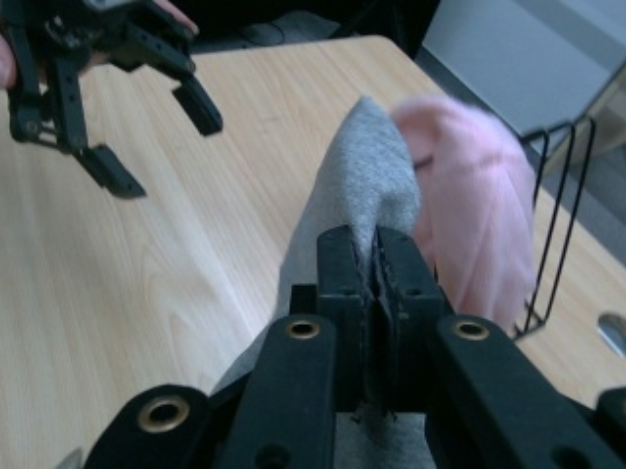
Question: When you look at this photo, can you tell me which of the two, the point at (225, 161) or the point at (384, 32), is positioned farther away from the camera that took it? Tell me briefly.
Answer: The point at (384, 32) is the more distant one.

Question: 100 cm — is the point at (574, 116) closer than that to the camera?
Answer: no

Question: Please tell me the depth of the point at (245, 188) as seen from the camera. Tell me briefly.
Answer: That's 44.4 cm.

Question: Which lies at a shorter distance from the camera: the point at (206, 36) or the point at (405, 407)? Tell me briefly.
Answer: The point at (405, 407) is in front.

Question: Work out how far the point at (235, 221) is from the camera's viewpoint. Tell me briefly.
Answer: Looks like 41.6 cm.

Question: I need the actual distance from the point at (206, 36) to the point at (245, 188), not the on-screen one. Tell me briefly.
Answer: Roughly 141.7 cm in a straight line.

